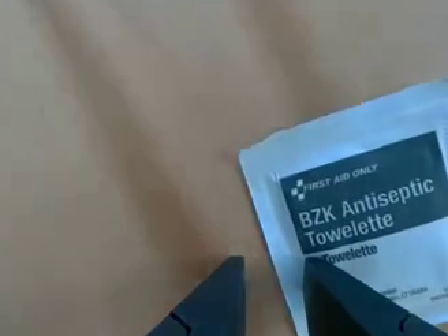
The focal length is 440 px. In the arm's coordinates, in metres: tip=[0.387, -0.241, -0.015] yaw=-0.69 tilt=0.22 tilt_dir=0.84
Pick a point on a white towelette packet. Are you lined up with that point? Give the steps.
White towelette packet: at (373, 205)
Going straight down, the gripper lands at: (281, 275)
Error right in the image ≈ 0.018 m
Error up in the image ≈ 0.020 m
Image right, in the arm's axes = (cos(yaw), sin(yaw)) = (cos(-0.69), sin(-0.69)) = (0.771, -0.637)
Image up, in the arm's axes = (-sin(yaw), cos(yaw)) = (0.637, 0.771)
Move = error right × image right + error up × image up = 0.018 × (0.771, -0.637) + 0.020 × (0.637, 0.771) = (0.027, 0.004) m
Target = tip + move = (0.387, -0.241) + (0.027, 0.004) = (0.414, -0.237) m
Distance to move = √(0.027² + 0.004²) = 0.027 m
Lined up (within 0.02 m)? 0.027 ≥ 0.02, so no
